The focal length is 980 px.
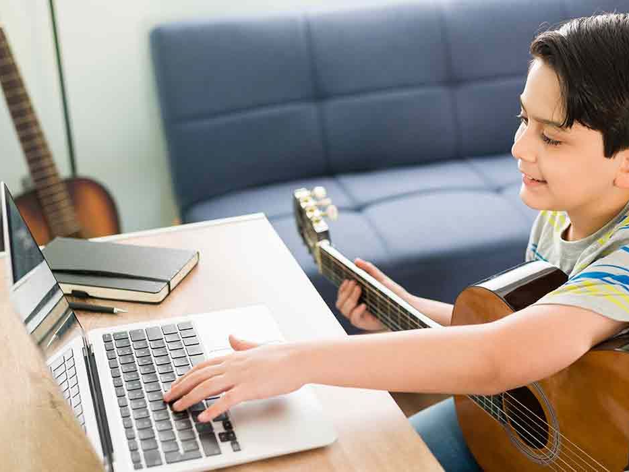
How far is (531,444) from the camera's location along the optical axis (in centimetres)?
125

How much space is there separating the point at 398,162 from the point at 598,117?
1.59m

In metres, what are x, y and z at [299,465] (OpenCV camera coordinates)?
(-0.01, 0.22, 0.96)

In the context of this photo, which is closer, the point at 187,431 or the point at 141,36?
the point at 187,431

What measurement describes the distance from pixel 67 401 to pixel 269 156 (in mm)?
1635

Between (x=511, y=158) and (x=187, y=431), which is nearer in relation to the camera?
(x=187, y=431)

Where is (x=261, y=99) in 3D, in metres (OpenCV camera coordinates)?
(-0.14, -0.36, 2.58)

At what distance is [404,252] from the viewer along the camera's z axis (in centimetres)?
218

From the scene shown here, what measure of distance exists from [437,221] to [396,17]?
668mm

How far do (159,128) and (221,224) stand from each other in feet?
4.24

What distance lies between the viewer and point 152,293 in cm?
129

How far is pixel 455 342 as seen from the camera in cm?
106

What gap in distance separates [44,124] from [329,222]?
2.92 feet

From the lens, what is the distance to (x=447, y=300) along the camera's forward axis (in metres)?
2.27

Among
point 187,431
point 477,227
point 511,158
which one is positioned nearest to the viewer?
point 187,431

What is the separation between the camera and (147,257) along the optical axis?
139 centimetres

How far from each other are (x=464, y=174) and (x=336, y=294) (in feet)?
2.05

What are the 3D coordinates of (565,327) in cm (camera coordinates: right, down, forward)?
(27, 10, 107)

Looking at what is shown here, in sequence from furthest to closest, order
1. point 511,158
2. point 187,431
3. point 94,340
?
point 511,158
point 94,340
point 187,431

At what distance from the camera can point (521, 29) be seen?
8.93 ft

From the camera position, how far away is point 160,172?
9.33 feet

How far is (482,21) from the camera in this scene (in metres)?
2.71

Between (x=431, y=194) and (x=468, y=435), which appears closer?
(x=468, y=435)
